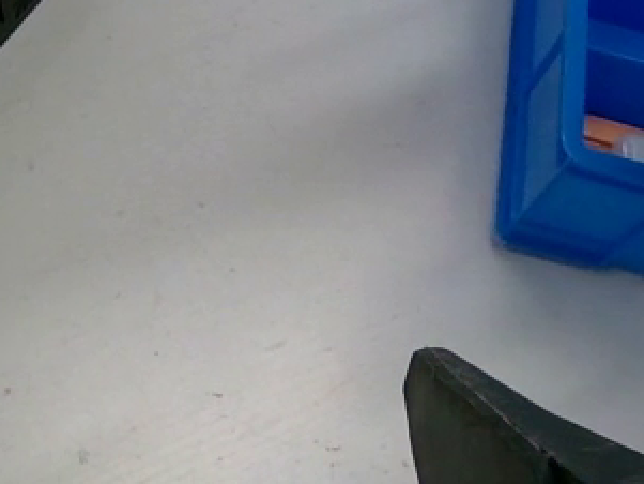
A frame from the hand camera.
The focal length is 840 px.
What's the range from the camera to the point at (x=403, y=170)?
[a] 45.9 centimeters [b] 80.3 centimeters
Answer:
[a]
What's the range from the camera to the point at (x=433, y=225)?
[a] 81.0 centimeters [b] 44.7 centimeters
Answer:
[b]
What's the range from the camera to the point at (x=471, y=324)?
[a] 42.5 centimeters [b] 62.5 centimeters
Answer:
[a]
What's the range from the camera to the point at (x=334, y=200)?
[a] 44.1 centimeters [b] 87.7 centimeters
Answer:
[a]
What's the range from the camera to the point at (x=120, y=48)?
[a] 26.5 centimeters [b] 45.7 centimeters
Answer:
[b]
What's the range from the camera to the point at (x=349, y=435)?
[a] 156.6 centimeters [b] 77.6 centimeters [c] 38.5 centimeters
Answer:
[c]
